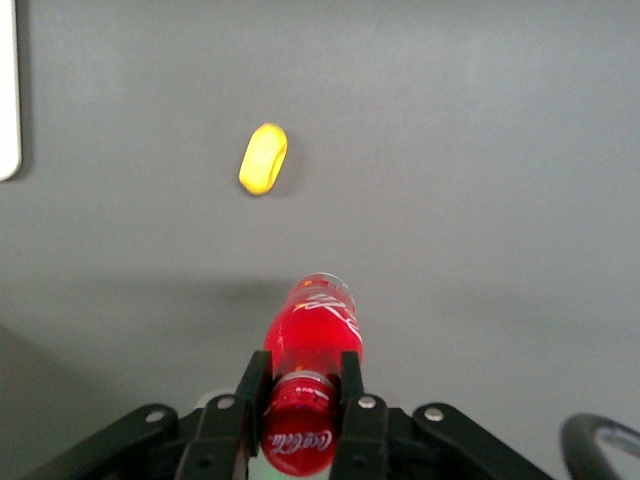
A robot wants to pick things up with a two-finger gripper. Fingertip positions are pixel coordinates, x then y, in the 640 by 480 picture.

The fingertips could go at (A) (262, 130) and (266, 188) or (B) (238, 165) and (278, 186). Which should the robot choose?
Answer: B

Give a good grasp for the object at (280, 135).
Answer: [[241, 150], [287, 169]]

